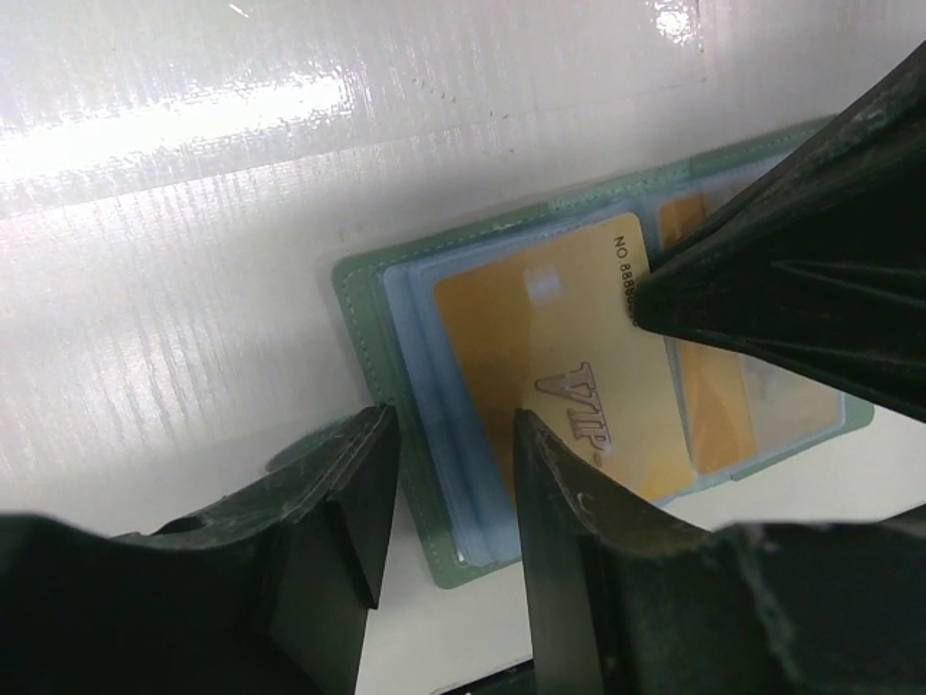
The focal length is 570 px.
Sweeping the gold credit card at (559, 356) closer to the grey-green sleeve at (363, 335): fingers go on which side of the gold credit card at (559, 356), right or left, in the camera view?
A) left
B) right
B)
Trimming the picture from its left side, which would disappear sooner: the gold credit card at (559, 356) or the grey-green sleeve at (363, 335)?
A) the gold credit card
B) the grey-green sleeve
B)
